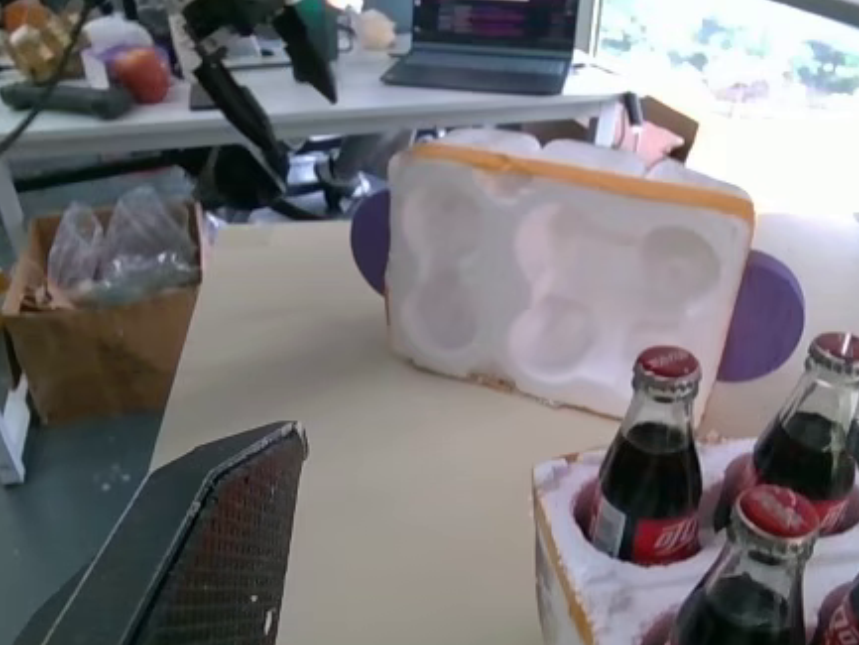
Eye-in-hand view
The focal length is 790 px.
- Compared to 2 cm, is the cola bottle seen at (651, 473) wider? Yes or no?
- Yes.
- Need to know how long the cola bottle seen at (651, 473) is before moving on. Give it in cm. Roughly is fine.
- ~10 cm.
